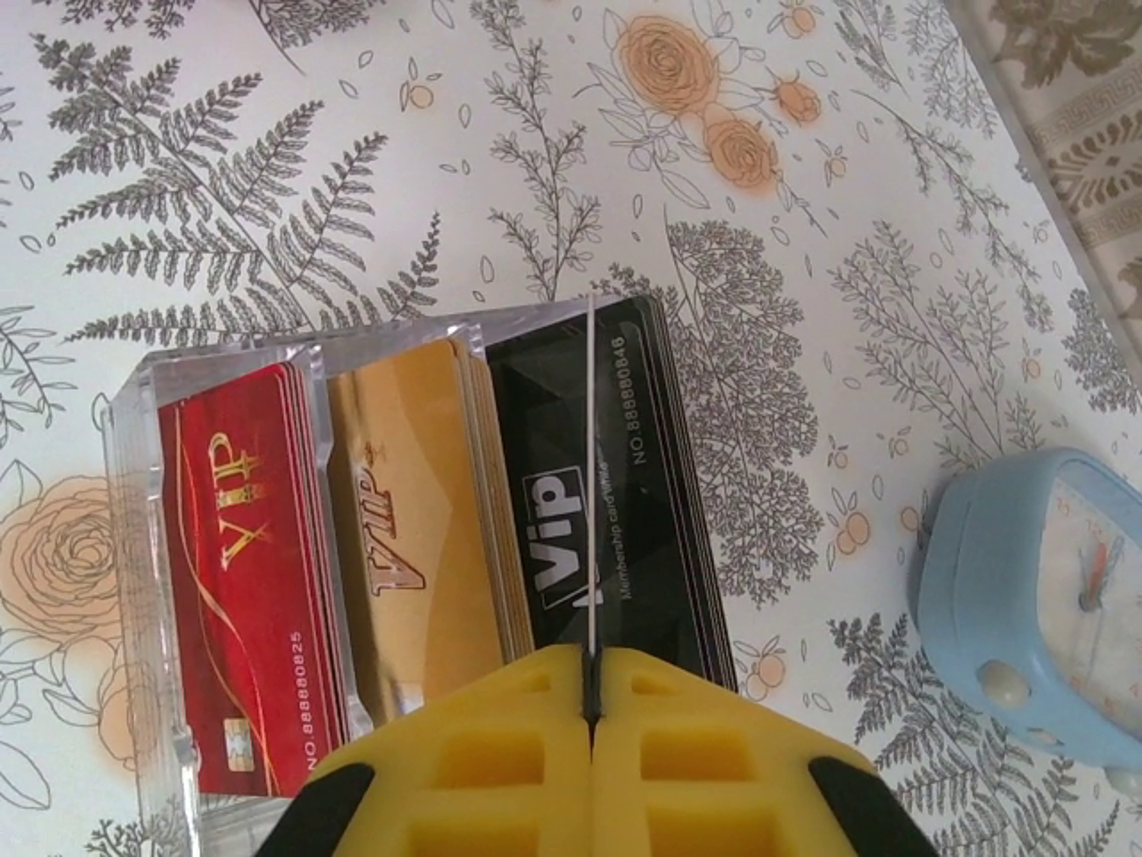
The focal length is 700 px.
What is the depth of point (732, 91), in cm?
26.0
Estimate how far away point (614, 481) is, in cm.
14.9
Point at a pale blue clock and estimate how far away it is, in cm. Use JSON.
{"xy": [1035, 607], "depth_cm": 20.2}
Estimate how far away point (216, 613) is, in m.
0.149
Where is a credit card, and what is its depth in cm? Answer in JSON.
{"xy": [589, 465], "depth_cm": 14.4}
